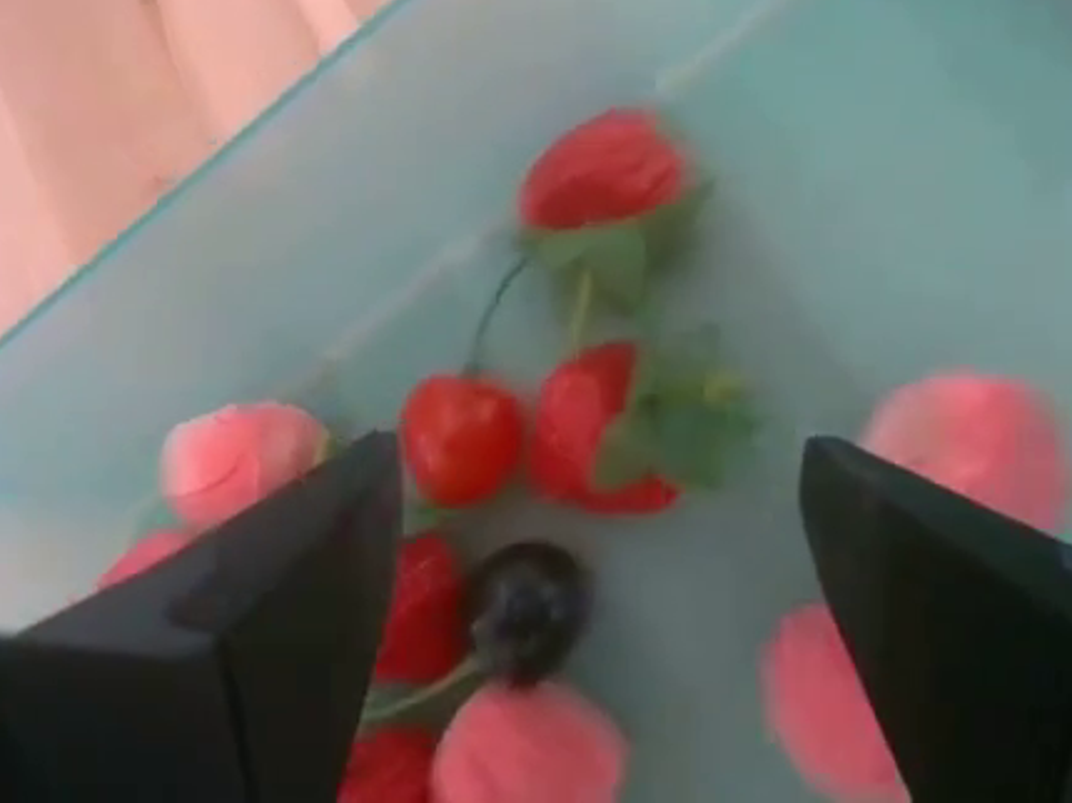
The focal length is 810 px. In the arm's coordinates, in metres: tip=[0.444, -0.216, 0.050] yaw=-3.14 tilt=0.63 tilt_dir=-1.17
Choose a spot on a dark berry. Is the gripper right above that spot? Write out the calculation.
Dark berry: pixel (529, 604)
Going straight down, the gripper lands at: (646, 498)
Gap right in the picture ≈ -0.021 m
Gap up in the picture ≈ -0.018 m
Picture right, in the arm's axes = (cos(yaw), sin(yaw)) = (cos(-3.14), sin(-3.14)) = (-1.000, -0.002)
Picture up, in the arm's axes = (-sin(yaw), cos(yaw)) = (0.002, -1.000)
Move = gap right × picture right + gap up × picture up = -0.021 × (-1.000, -0.002) + (-0.018) × (0.002, -1.000) = (0.021, 0.018) m
Target = tip + move = (0.444, -0.216) + (0.021, 0.018) = (0.465, -0.198) m
Length of the move = √(0.021² + 0.018²) = 0.028 m
Lined up (within 0.02 m)? 0.028 ≥ 0.02, so no
